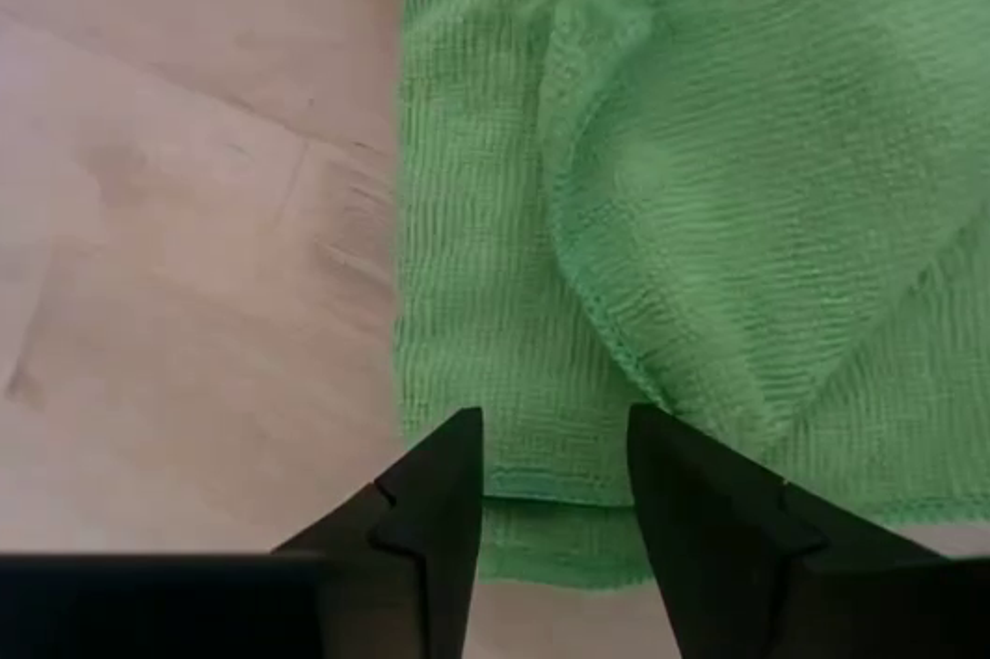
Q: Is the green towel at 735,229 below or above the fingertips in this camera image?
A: above
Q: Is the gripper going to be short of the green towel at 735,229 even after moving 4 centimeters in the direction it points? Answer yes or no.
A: no
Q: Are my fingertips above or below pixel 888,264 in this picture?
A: below
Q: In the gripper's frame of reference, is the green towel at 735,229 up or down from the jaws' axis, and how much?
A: 3.2 centimeters up
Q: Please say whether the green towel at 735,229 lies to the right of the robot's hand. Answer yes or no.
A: yes
